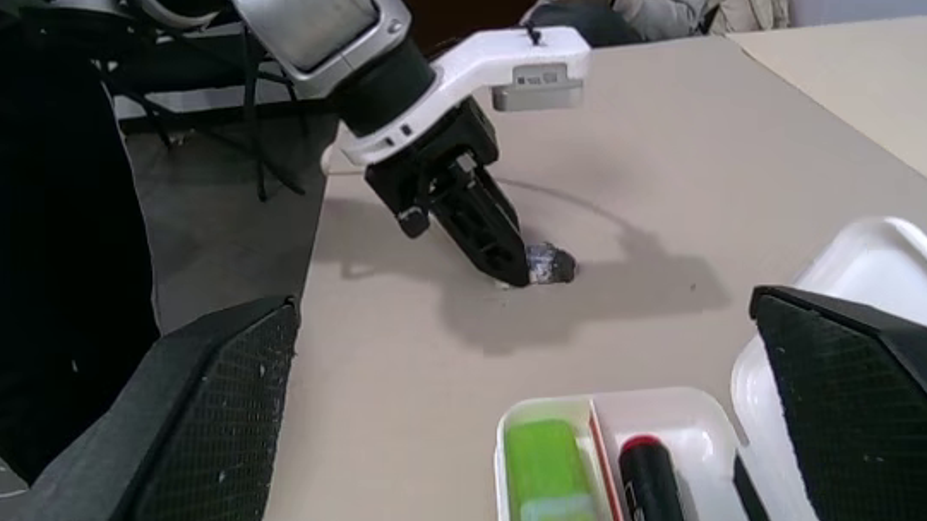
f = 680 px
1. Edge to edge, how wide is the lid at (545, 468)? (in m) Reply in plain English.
In reality, the lid at (545, 468) is 0.025 m wide.
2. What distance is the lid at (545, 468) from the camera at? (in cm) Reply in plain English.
The depth of the lid at (545, 468) is 24.0 cm.
